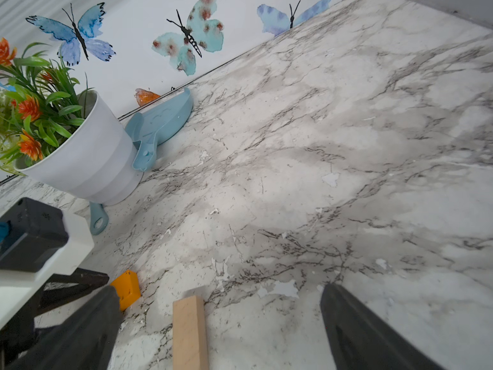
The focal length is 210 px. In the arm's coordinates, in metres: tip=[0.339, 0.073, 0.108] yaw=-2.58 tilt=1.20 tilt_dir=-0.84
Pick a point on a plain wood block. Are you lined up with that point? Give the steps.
Plain wood block: pixel (189, 332)
Where the gripper would land if lowered straight down: (267, 330)
Gap right in the picture ≈ -0.062 m
Gap up in the picture ≈ -0.001 m
Picture right, in the arm's axes = (cos(yaw), sin(yaw)) = (cos(-2.58), sin(-2.58)) = (-0.846, -0.533)
Picture up, in the arm's axes = (-sin(yaw), cos(yaw)) = (0.533, -0.846)
Move = gap right * picture right + gap up * picture up = -0.062 * (-0.846, -0.533) + (-0.001) * (0.533, -0.846) = (0.052, 0.034) m
Goal = tip + move = (0.339, 0.073) + (0.052, 0.034) = (0.391, 0.107) m
Distance to move = sqrt(0.052^2 + 0.034^2) = 0.062 m
Lined up (within 0.02 m)? 0.062 >= 0.02, so no
